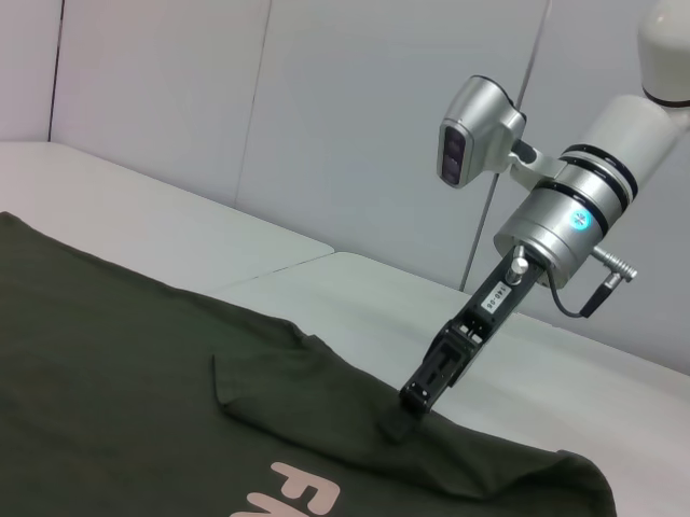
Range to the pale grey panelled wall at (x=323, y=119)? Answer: 91.6 centimeters
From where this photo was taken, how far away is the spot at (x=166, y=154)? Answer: 104.2 centimeters
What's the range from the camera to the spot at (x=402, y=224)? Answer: 89.6 centimeters
